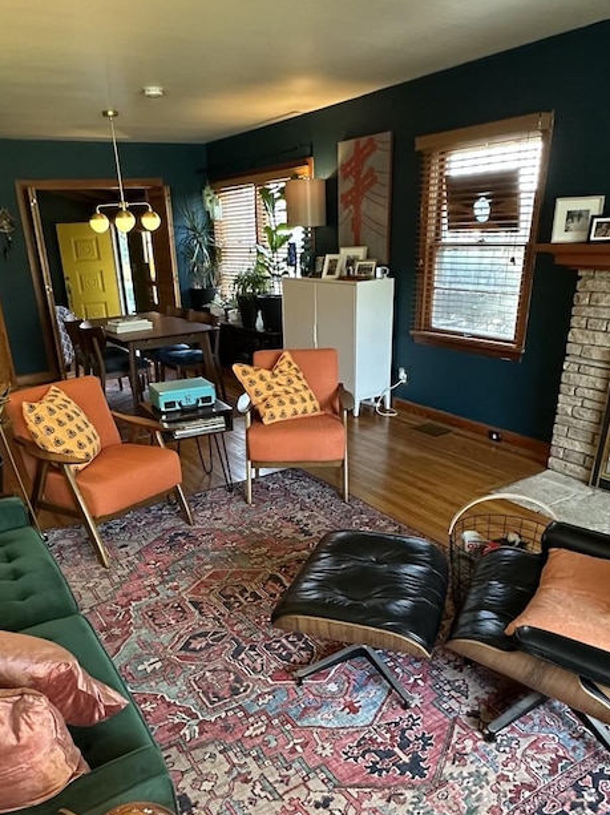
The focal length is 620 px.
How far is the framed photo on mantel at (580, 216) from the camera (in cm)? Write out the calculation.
Opposite edges: (553, 214), (602, 214)
Real size ≈ 29.3 cm
Size in pixels = 602 − 553 = 49 px
Distance = focal length × real size / size in pixels = 620 × 29.3 / 49 = 370.7 cm
